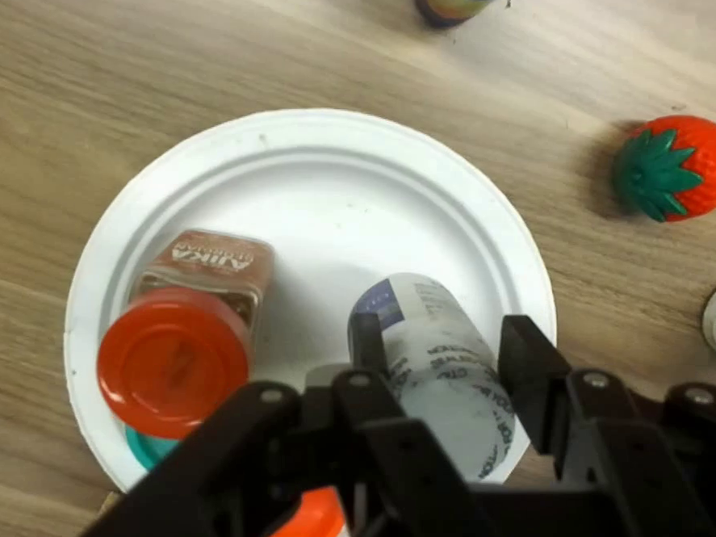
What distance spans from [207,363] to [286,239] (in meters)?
0.109

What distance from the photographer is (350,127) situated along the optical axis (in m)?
0.240

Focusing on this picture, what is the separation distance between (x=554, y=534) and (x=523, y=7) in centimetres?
22.5

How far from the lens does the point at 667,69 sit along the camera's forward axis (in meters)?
0.262

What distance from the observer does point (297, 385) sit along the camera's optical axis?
0.939 feet

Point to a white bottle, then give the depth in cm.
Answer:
(437, 358), 15.6 cm

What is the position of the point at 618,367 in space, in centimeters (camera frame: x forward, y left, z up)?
(29.6, -12.8, -4.9)

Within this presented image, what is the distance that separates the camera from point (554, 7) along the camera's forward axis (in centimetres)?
25.3

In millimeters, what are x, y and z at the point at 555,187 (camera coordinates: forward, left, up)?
(272, -89, 37)

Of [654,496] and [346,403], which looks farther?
[346,403]

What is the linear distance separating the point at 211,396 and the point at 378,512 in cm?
9.0

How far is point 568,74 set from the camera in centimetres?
26.0

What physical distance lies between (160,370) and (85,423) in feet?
0.406

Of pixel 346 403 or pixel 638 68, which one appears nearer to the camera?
pixel 346 403

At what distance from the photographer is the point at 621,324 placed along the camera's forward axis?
11.45 inches

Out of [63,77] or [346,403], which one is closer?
[346,403]

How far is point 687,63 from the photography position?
0.262m

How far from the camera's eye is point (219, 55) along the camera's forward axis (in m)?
0.248
